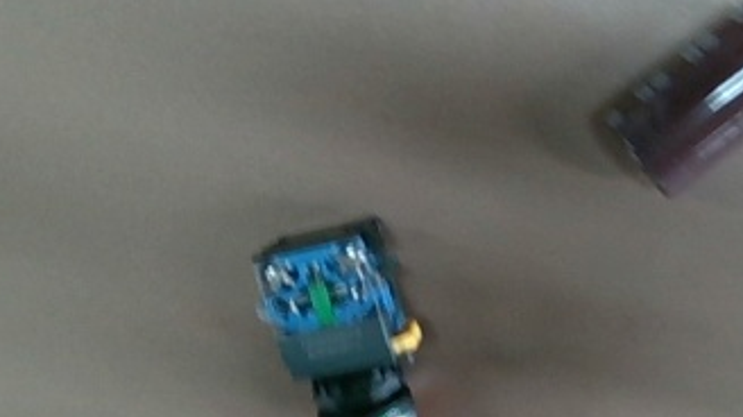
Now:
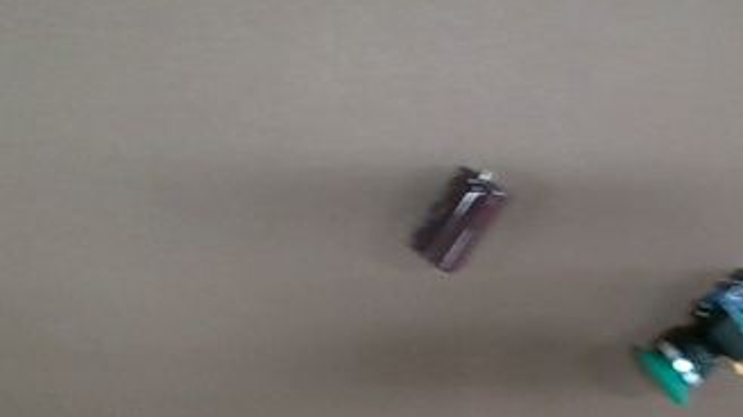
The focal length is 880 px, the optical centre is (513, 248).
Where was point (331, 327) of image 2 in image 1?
[422, 231]
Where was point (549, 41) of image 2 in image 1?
out of view
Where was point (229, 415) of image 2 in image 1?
[214, 331]
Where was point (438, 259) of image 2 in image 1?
[663, 165]
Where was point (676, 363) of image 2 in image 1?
out of view
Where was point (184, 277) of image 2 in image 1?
[187, 78]
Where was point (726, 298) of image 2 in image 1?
out of view
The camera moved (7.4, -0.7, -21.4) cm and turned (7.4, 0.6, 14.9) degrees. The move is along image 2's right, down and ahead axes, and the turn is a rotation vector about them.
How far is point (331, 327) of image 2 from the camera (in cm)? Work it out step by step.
Match in image 1: (422, 231)
Lens distortion: small
Without the rotation = (422, 231) rotated by (-7.4, -0.6, -14.9) degrees = (426, 369)
Disparity in x = 426 - 331 = 95 px
Pixels from centre = 426 - 513 = -87 px
Depth = (focal length · move right - pixels from centre · move ahead) / disparity = (880 · 7.4 - (-87) · (-21.4)) / 95 = (6512 - 1861.8) / 95 = 4650.2 / 95 = 48.9 cm
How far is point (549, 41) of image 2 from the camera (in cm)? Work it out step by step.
Match in image 1: out of view, so can't triangulate
Estimated depth ≈ 46.7 cm
